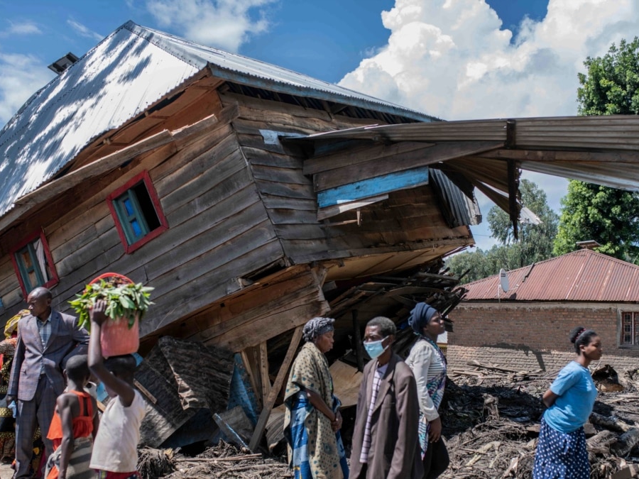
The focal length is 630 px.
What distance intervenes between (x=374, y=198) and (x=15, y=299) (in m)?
5.81

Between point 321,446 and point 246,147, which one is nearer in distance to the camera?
point 321,446

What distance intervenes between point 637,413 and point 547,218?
38.4 meters

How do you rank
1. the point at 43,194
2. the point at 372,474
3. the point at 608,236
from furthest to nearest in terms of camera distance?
the point at 608,236, the point at 43,194, the point at 372,474

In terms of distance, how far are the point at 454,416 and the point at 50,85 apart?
1131 centimetres

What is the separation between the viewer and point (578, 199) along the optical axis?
2556 cm

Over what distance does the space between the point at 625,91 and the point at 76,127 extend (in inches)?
878

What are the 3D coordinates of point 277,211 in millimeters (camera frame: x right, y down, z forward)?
(-520, -350, 7792)

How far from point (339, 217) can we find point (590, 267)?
14.2 meters

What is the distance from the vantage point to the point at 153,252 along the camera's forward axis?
8.40 m

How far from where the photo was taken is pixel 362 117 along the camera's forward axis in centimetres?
1097

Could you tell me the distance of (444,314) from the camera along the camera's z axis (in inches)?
476

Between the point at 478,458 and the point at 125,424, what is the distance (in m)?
5.12

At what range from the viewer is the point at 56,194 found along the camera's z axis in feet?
26.0

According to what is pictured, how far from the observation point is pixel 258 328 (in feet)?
26.6

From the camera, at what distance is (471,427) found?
9143 mm

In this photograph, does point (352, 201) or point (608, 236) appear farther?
point (608, 236)

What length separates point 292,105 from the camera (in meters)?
9.25

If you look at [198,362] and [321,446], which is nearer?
[321,446]

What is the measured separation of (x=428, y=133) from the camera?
294 inches

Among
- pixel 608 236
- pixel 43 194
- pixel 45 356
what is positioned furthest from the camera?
pixel 608 236

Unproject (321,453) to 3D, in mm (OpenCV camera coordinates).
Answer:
(13, 1616, 4770)

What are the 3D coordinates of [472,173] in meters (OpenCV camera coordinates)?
(2.08, -0.90, 8.59)
